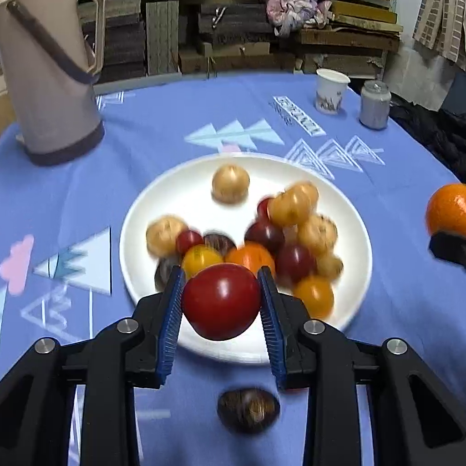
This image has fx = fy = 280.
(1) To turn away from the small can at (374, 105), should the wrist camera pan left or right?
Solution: Left.
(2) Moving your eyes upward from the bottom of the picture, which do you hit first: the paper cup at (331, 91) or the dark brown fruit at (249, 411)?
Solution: The dark brown fruit.
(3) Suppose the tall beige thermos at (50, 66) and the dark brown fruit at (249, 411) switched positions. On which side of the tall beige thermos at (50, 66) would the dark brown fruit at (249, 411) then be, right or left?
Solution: Left.
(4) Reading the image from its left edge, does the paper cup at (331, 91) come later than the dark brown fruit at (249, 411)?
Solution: Yes.
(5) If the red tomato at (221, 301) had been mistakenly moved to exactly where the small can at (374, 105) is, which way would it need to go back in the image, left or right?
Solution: Left.
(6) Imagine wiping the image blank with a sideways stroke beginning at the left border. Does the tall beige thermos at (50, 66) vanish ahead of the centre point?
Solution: Yes.
